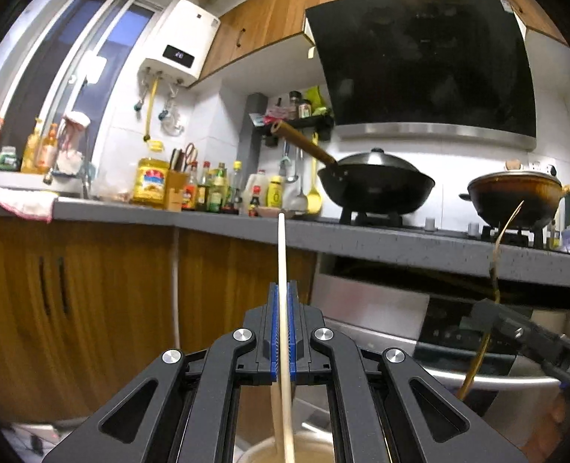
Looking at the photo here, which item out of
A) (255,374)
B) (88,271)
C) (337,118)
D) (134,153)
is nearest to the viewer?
(255,374)

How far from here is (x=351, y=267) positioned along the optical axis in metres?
0.45

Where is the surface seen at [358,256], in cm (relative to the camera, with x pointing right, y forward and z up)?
(10.6, 31.7, -3.5)

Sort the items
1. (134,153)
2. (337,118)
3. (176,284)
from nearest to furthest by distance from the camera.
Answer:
(176,284), (337,118), (134,153)

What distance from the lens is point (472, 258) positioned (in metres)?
0.22

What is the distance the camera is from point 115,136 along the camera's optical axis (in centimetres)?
83.5

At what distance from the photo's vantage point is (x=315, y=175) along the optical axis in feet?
3.31

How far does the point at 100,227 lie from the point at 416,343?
2.381 feet

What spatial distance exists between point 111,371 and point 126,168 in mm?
903

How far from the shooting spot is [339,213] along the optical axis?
3.142 ft

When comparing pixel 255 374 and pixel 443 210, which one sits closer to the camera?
pixel 255 374

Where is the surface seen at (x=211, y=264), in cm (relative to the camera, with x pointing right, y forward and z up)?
(-18.3, 55.2, -8.3)

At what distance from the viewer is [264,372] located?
2.57 inches

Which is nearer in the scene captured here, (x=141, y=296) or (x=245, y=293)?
(x=245, y=293)

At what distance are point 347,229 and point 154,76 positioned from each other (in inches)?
50.84

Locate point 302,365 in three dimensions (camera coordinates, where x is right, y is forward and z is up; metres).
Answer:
(0.006, 0.066, -0.044)

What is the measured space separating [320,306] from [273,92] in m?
1.20

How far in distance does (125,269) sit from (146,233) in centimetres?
12.3

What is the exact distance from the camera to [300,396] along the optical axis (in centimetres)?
39.1

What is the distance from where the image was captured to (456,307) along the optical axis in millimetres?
251

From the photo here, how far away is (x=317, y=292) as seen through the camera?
1.261ft

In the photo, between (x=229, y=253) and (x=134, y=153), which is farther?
(x=134, y=153)

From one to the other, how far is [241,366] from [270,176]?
112.2 cm
